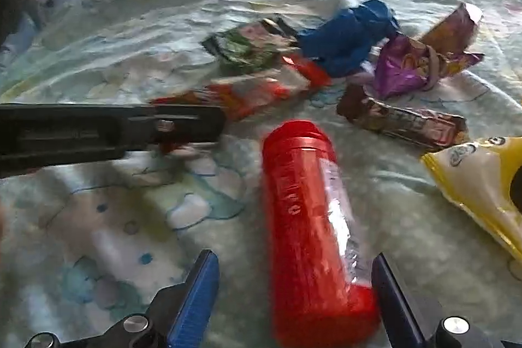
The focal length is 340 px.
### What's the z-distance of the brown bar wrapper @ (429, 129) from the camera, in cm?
16.5 centimeters.

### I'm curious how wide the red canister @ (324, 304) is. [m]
0.030 meters

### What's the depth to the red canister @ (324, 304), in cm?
I'd estimate 9.0 centimeters.

